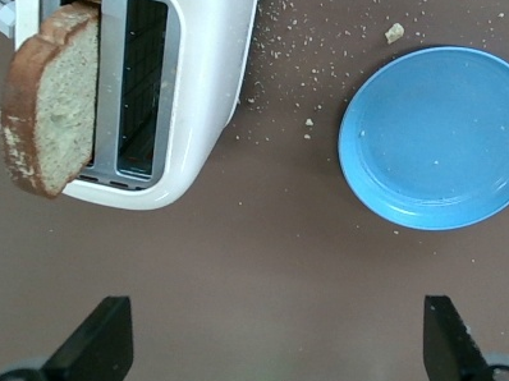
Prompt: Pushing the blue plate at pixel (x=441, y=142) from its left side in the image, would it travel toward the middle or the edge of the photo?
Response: the edge

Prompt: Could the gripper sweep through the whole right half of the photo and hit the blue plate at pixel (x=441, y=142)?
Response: yes

